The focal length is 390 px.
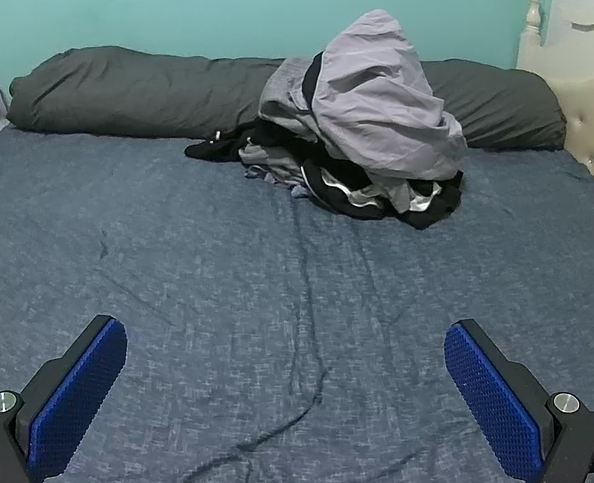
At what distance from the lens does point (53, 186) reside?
0.769 m

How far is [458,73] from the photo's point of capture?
1.058 meters

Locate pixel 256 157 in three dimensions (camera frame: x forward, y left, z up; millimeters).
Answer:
(863, 93, 190)

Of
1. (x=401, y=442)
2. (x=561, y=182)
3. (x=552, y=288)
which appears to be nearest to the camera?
(x=401, y=442)

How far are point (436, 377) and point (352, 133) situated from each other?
0.459 m

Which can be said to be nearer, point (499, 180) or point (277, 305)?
point (277, 305)

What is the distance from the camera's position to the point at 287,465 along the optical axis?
0.380 m

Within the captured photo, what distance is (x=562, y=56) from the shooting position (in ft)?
3.231

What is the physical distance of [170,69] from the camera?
1.019 meters

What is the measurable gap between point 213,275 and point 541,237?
688 millimetres

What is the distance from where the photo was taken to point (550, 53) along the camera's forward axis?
41.19 inches

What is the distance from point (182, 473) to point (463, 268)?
0.560 meters

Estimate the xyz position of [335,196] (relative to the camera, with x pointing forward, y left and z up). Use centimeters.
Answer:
(76.6, -7.8, 8.9)

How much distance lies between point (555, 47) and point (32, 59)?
6.370 feet

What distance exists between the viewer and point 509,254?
2.258 ft

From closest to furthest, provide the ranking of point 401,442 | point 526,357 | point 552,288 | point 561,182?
point 401,442, point 526,357, point 552,288, point 561,182

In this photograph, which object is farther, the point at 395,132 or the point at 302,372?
the point at 395,132

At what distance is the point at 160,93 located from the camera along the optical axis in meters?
0.964

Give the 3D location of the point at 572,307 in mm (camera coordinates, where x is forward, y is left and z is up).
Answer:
(563, -499, -134)

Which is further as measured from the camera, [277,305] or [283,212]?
[283,212]

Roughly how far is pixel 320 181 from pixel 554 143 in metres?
0.863

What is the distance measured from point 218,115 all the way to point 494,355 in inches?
39.19

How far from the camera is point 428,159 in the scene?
0.736m
